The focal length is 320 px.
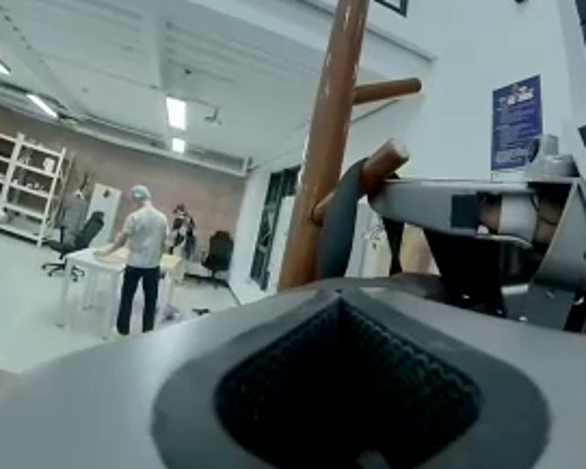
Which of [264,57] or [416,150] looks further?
[264,57]

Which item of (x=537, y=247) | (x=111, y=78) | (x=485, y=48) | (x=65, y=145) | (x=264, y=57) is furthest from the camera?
(x=65, y=145)

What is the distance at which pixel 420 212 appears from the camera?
185mm

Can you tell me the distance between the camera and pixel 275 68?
269.7cm

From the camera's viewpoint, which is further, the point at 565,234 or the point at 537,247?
the point at 537,247

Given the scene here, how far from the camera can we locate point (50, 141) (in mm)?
5484

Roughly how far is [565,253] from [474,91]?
1.902m

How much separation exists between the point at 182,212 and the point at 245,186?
1.362 m

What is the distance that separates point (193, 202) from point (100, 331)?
11.301 feet

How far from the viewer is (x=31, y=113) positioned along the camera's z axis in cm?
518.6

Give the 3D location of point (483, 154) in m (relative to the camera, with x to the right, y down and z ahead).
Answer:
(1.011, -0.382, 1.524)

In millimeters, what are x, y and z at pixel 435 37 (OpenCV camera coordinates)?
(1043, -1400, 1932)

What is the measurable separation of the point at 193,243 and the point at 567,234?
6721 millimetres

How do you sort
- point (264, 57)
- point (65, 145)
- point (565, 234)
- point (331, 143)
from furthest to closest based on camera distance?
point (65, 145) > point (264, 57) > point (331, 143) > point (565, 234)

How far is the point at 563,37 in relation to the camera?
1.044 m

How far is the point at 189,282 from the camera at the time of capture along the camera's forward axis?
6.722m

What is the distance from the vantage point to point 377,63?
1.914 metres

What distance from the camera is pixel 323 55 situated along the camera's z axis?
1.833 meters

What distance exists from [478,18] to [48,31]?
13.353 feet

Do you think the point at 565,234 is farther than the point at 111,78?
No

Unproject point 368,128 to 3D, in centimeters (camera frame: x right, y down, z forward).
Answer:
(66.9, -92.3, 273.1)

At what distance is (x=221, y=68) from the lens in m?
2.882

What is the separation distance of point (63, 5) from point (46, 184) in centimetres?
438.5
